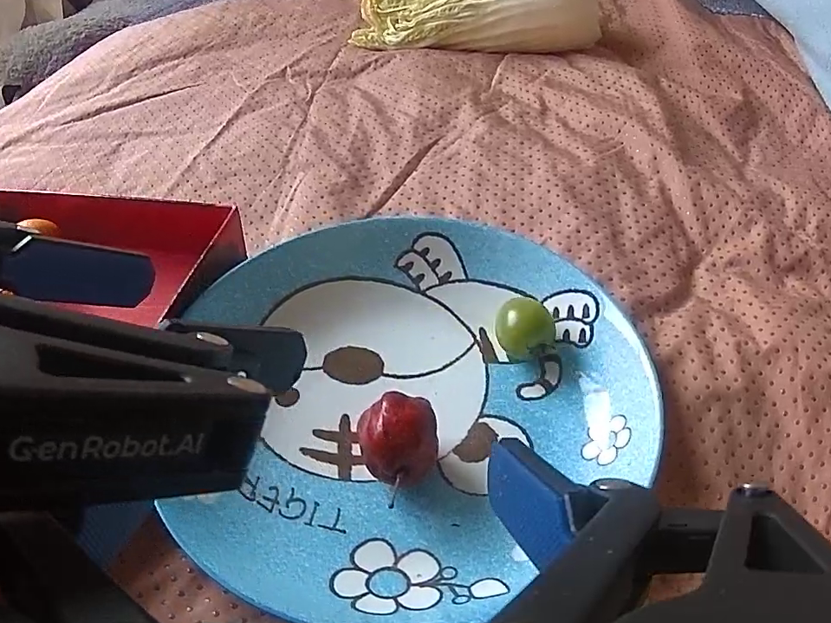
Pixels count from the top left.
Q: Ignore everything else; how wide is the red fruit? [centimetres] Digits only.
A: 2.9
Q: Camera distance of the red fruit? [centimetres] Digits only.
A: 22.5
